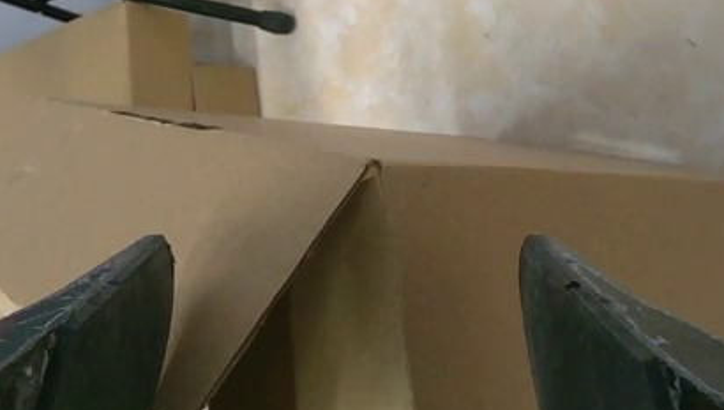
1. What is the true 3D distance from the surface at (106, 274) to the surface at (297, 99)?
0.505 m
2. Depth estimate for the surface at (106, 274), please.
0.119 m
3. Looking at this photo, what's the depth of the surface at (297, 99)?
0.614 m
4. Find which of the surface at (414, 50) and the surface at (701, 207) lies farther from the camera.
the surface at (414, 50)
